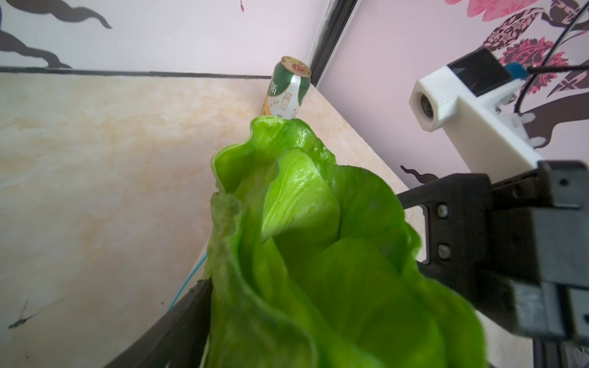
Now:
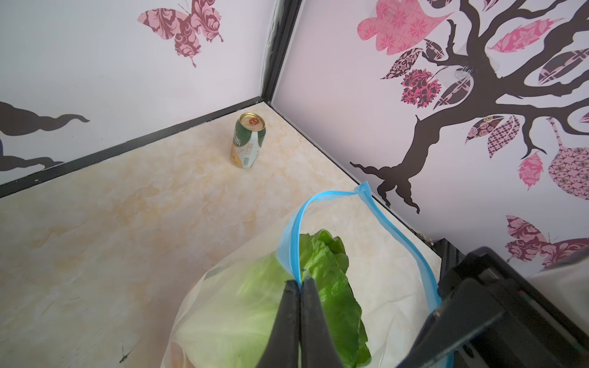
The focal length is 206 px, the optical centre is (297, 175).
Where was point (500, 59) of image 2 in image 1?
out of view
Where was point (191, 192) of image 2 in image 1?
[204, 136]
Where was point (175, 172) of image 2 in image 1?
[191, 111]
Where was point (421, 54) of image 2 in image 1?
[539, 17]
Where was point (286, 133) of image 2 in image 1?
[330, 114]
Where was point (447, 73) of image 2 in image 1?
[582, 42]
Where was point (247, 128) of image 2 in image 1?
[288, 69]
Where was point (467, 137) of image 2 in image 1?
out of view
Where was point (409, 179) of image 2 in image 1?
hidden
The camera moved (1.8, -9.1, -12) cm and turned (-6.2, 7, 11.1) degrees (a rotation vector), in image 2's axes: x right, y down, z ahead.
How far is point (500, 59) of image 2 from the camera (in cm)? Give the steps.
Match in image 1: out of view, so can't triangulate
Depth by eye ≈ 39.8 cm
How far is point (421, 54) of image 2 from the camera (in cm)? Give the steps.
Match in image 1: (539, 17)
Lens distortion: small, but non-square pixels can throw off triangulation
Depth by eye ≈ 46.6 cm
